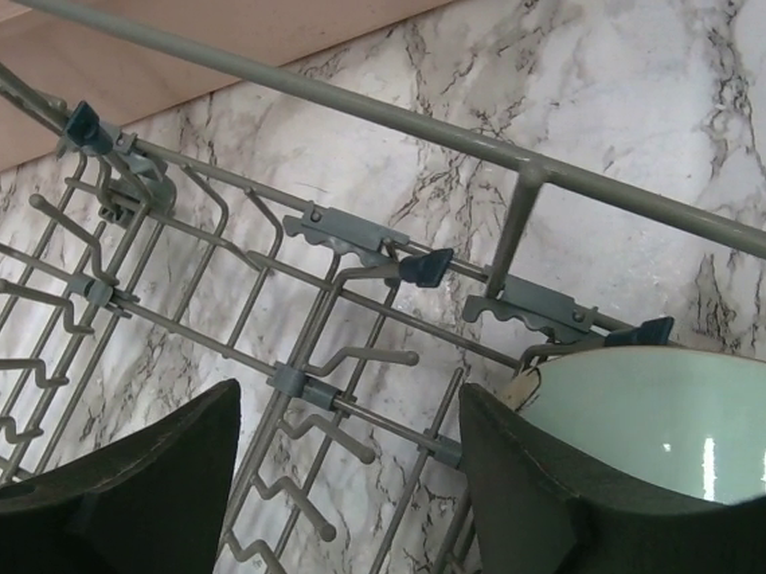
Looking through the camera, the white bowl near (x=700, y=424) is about 118 millimetres away.
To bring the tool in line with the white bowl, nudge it right.
